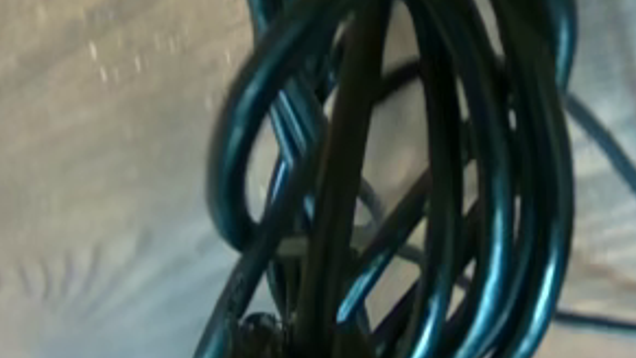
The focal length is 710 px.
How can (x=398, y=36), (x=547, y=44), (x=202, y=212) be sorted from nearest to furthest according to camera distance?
(x=547, y=44)
(x=398, y=36)
(x=202, y=212)

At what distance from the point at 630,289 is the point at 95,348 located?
1.113 feet

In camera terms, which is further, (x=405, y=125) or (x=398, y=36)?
(x=405, y=125)

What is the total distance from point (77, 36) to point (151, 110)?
0.038 metres

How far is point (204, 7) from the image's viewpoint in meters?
0.214

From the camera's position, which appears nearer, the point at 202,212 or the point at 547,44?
the point at 547,44

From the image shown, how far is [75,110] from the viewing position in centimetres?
28.4

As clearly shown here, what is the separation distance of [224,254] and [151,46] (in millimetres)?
106

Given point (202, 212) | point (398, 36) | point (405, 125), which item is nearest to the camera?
point (398, 36)

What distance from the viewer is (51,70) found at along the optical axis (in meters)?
0.272

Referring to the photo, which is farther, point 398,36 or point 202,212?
point 202,212

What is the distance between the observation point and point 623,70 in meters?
0.168

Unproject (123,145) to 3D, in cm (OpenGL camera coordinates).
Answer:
(-7.8, 1.4, -28.6)

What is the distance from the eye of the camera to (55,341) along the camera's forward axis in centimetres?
48.3

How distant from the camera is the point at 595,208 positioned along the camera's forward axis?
0.202m

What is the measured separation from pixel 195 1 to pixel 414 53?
0.070 meters

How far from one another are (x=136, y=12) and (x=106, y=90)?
47 millimetres

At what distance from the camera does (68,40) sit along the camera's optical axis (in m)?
0.254

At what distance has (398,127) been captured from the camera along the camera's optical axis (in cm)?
22.1

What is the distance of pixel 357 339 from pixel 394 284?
184 mm

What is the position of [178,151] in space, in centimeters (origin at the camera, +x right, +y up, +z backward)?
(-5.3, 1.1, -27.2)

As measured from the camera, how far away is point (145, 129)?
272mm

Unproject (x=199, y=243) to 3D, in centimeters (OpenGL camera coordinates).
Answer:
(-5.1, -2.7, -31.0)
